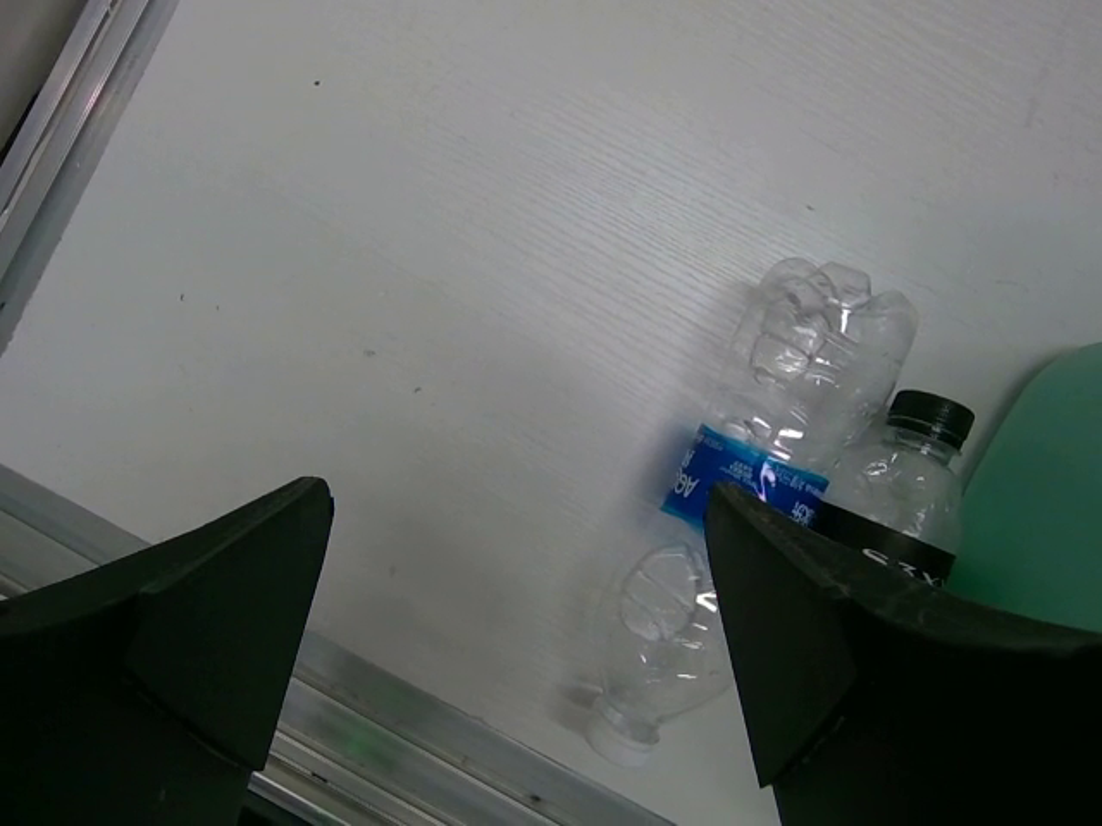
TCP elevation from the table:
17.3 cm
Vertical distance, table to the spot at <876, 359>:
5.4 cm
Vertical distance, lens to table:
32.1 cm
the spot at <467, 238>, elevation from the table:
0.0 cm
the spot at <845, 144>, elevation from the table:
0.0 cm
